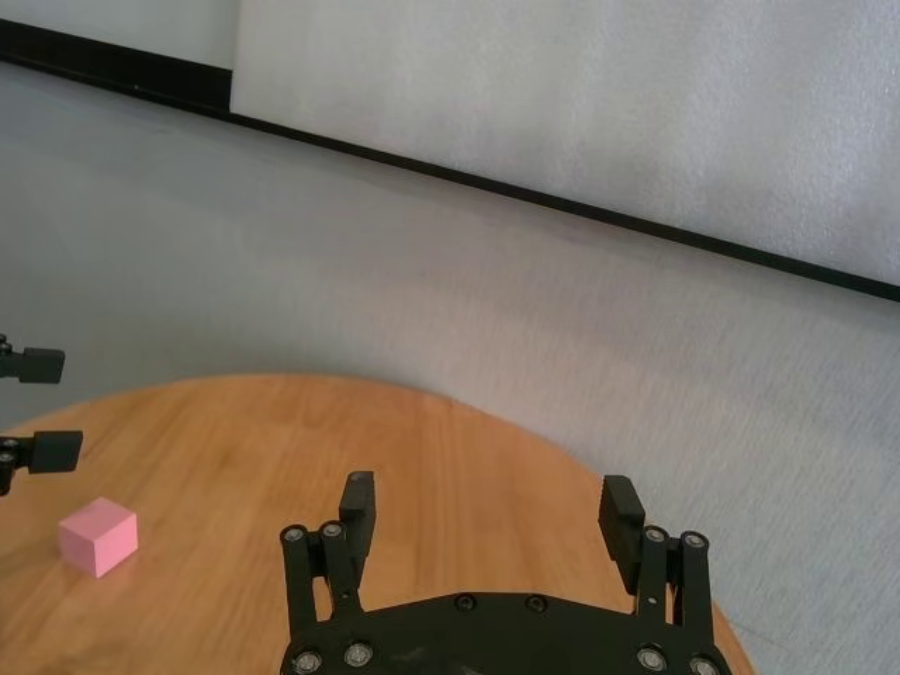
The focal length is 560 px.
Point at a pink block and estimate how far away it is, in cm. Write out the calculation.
Position in the image: (97, 535)
Endpoints: (81, 508), (118, 563)
Size in the image = √((118 − 81)² + (563 − 508)²) = 66 px
True size ≈ 4.2 cm
Depth = focal length × true size ÷ size in the image = 560 × 4.2 ÷ 66 = 35.6 cm
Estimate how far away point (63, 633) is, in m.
0.306
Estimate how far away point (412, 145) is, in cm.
54.4
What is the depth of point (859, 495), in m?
0.476
